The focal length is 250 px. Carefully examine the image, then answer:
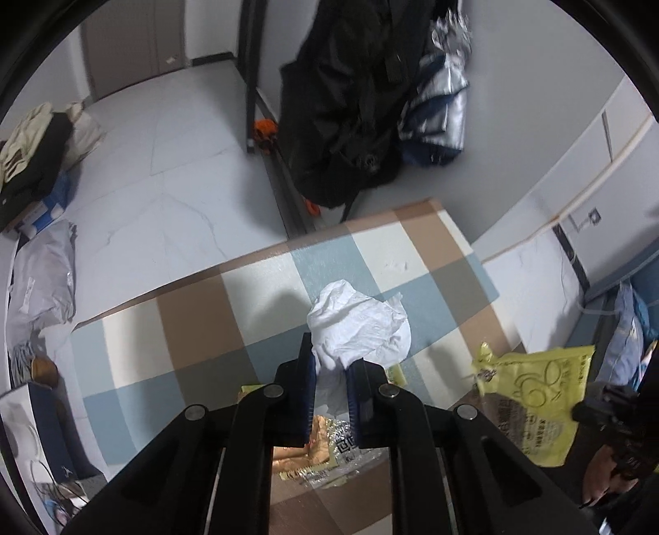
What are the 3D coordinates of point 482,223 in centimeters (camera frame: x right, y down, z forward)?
(20.7, -7.7, 29.0)

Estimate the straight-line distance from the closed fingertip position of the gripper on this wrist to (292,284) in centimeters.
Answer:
9.0

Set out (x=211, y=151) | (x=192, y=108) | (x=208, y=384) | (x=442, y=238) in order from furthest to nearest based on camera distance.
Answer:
(x=192, y=108) > (x=211, y=151) > (x=442, y=238) > (x=208, y=384)

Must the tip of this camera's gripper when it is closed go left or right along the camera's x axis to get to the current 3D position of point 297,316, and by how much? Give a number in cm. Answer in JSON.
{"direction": "left", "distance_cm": 2.4}

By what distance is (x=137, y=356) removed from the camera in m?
0.155

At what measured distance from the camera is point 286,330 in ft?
0.634

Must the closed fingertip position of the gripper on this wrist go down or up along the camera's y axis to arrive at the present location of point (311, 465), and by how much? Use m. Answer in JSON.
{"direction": "down", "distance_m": 0.099}

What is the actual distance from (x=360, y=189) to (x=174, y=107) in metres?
1.312

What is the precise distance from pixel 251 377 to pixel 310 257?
114 millimetres

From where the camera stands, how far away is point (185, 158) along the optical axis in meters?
0.787

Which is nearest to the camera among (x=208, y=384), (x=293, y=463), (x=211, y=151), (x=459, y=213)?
(x=293, y=463)

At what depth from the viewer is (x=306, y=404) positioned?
7.1 centimetres

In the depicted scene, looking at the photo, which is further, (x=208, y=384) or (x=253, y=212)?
(x=253, y=212)

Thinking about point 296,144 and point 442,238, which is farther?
point 296,144

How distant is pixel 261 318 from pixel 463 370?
0.192m

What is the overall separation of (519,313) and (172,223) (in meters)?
1.303

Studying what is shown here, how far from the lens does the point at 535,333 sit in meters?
0.790

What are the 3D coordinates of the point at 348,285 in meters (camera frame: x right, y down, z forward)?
(0.010, 0.002, 0.128)

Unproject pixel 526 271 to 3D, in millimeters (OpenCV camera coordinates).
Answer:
(920, -42, 919)

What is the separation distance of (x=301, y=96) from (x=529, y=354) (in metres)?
0.389

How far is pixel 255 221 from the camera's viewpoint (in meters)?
0.730

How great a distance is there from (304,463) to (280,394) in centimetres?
11.7

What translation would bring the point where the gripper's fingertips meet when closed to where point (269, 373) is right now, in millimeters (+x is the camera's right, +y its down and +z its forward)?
(-44, 34, 47)

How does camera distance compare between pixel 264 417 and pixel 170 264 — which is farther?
pixel 170 264

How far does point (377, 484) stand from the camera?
0.154m

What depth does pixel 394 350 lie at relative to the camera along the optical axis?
4.34 inches

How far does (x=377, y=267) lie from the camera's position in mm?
233
